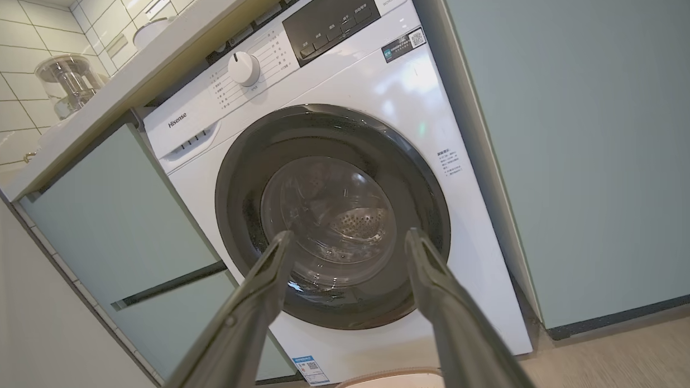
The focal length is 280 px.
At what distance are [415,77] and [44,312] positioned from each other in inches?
45.87

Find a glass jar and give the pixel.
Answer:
(69, 81)

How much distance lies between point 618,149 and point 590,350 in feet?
1.455

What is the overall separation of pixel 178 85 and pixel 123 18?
0.769 meters

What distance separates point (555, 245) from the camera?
19.52 inches

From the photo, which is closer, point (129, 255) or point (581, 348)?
point (581, 348)

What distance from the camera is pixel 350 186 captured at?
1.797 ft

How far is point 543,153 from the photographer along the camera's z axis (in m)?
0.445

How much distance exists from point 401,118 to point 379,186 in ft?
0.431

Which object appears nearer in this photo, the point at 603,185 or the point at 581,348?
the point at 603,185

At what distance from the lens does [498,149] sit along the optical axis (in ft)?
1.495

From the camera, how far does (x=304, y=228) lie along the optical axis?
62.0 cm

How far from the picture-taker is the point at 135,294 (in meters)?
0.792

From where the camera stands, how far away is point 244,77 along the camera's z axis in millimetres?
486

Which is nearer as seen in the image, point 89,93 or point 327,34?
point 327,34

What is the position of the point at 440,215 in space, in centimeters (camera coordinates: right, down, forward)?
(16.4, 3.8, 46.7)

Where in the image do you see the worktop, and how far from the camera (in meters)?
(159, 60), 0.501 meters

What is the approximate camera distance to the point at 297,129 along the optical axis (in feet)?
1.566

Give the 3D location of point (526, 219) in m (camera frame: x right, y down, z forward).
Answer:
(0.330, 0.046, 0.489)
